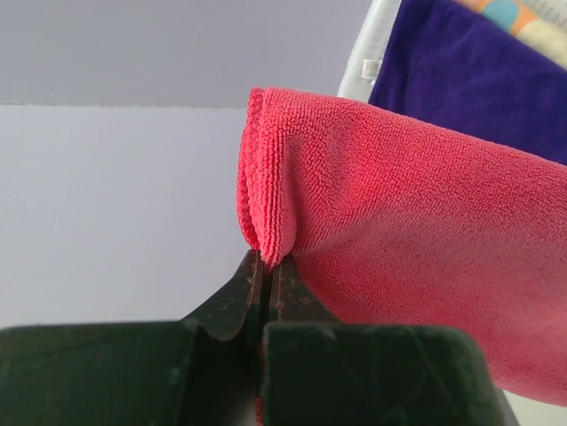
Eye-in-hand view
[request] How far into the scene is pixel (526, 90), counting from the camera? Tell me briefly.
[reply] Its depth is about 26.6 centimeters.
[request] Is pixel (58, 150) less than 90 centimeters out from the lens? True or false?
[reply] True
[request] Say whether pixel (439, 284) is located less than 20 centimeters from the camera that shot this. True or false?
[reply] True
